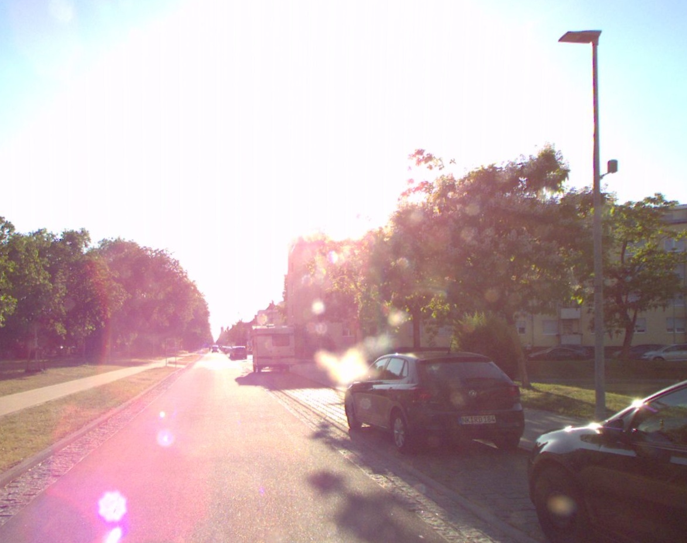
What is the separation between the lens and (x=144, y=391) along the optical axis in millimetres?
18788

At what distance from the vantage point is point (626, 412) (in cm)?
413

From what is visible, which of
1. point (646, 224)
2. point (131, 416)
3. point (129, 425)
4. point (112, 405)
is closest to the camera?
point (129, 425)

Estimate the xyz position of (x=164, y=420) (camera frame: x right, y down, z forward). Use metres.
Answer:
(-3.82, 3.12, 11.38)

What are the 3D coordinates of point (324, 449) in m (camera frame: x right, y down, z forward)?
(-0.32, 2.61, 8.39)

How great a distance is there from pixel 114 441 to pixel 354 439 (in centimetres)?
410

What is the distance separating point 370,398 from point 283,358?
22.5m

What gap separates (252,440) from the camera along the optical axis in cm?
894

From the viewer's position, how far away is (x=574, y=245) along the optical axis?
15.0 m

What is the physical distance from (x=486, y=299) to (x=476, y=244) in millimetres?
3953

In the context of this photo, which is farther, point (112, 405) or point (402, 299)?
point (402, 299)

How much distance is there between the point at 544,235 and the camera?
14722 mm

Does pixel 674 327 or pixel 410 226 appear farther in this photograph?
pixel 674 327

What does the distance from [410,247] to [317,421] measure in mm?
6231

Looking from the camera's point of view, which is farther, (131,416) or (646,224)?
(646,224)

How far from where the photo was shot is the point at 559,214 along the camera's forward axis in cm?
1462

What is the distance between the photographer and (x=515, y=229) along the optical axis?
14.7 meters

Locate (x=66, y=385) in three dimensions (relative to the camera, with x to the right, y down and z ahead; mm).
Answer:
(-10322, 4120, 19269)

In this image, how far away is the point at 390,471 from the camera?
23.6ft

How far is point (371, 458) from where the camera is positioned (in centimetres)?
792

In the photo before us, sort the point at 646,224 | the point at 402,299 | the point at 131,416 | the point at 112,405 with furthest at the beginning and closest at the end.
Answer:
the point at 646,224 > the point at 402,299 > the point at 112,405 > the point at 131,416

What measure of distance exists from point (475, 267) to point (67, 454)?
1182 cm

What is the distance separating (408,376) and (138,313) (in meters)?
49.0
